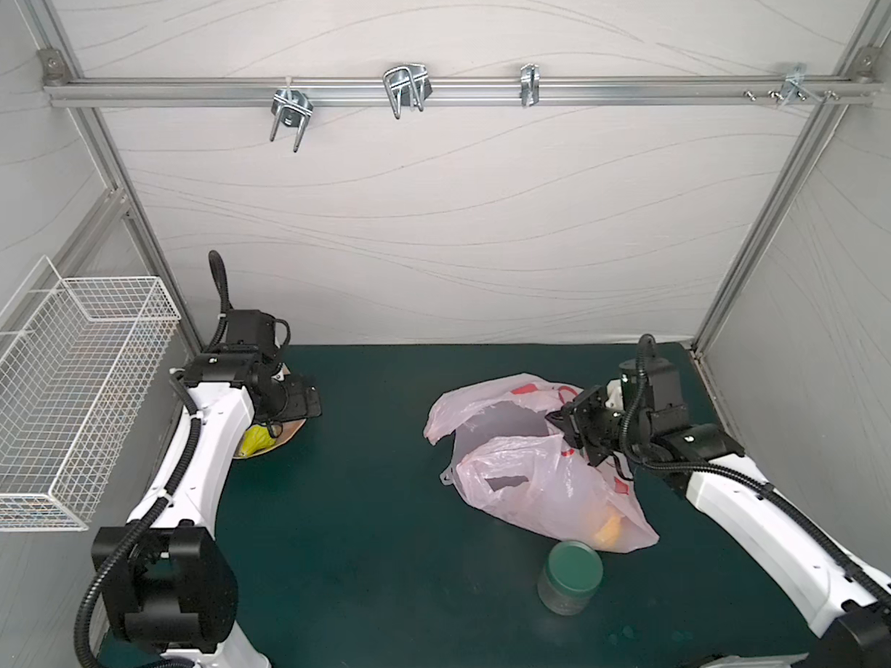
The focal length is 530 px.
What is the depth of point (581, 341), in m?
1.237
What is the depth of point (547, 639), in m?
0.843
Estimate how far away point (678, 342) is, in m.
1.285
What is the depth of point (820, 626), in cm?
45.2
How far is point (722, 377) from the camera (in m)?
1.237
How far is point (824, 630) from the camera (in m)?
0.449
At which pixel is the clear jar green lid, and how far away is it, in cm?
(566, 588), 77.7 cm
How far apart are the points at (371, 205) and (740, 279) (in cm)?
78.0
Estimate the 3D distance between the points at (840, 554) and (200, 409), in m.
0.612
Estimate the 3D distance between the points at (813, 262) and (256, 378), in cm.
95.1
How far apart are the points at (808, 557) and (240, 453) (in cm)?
84.6
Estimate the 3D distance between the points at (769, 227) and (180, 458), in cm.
109.5
